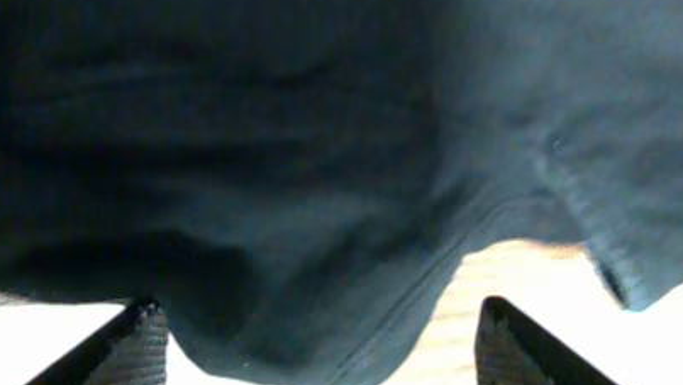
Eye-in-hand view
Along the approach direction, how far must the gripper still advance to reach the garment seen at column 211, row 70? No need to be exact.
I'd say 1 inch.
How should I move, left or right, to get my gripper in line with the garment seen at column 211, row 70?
That's left.
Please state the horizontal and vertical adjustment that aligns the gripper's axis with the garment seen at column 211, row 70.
The gripper should go 0.017 m to the left and 0.038 m up.
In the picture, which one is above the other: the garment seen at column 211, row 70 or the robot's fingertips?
The garment seen at column 211, row 70 appears above the robot's fingertips in the picture.
